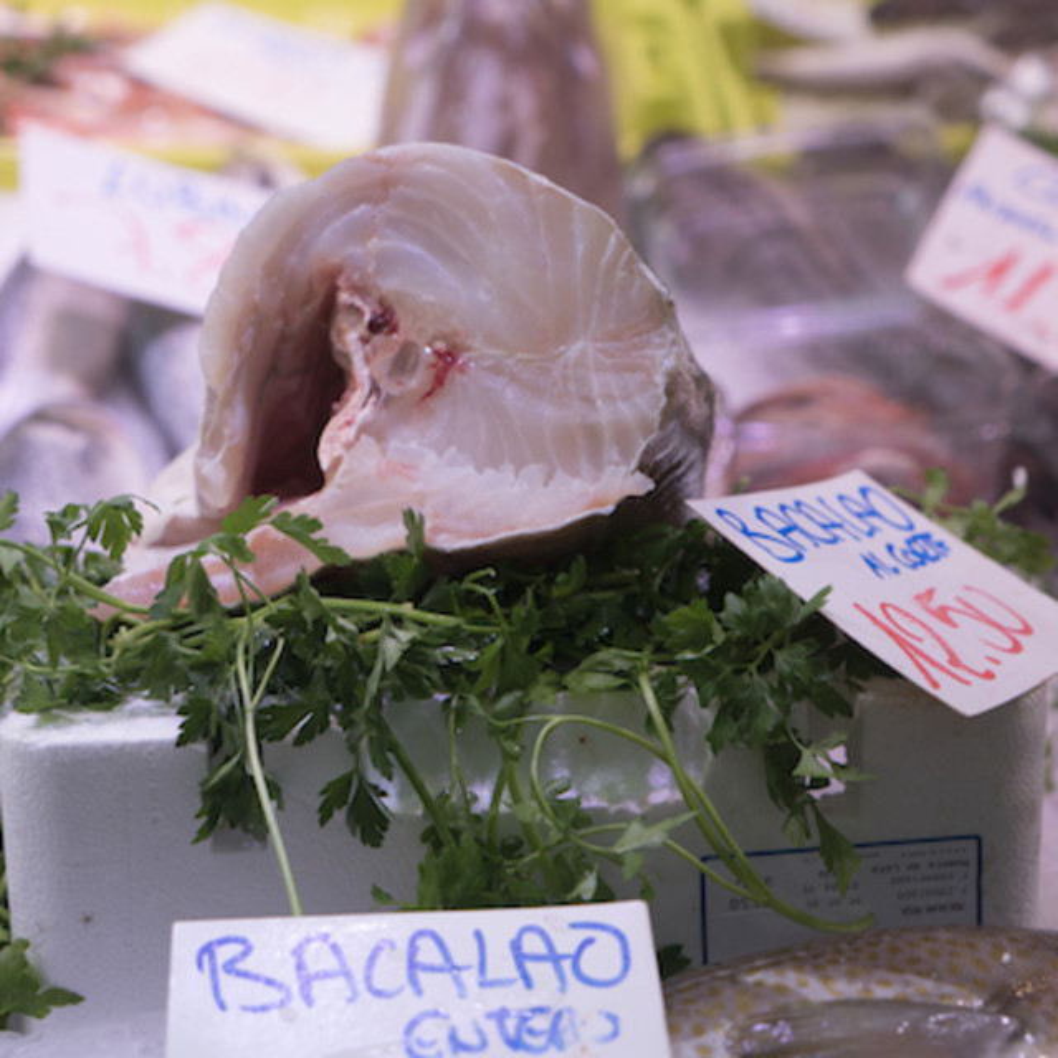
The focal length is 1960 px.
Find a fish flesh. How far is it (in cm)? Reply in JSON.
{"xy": [433, 367], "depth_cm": 56.2}
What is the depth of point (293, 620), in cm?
52.7
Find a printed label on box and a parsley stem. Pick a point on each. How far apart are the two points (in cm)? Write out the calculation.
Printed label on box: pixel (872, 890), depth ≈ 57.2 cm
Parsley stem: pixel (260, 767), depth ≈ 51.1 cm
Offset across the image ≈ 17.5 cm
Depth offset = 57.2 - 51.1 = 6.1 cm
Straight-line distance = √(offset across the image² + depth offset²) = √(17.5² + 6.1²) = 18.5 cm
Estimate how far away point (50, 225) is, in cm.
94.9
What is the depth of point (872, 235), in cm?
115.2
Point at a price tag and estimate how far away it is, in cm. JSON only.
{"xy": [128, 217], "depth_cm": 96.2}
